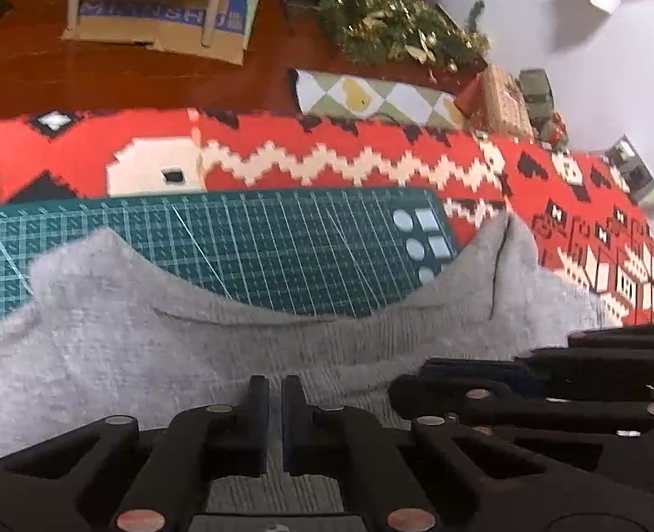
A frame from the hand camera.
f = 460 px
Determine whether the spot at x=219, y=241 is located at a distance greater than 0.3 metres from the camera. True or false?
False.
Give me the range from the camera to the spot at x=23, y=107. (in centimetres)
78.3 centimetres.
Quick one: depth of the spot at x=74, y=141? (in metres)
0.213 metres.
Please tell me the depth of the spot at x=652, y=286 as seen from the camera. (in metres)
0.382 metres.
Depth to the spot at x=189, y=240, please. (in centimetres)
21.0 centimetres.
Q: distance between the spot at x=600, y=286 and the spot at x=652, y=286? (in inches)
4.5 inches.
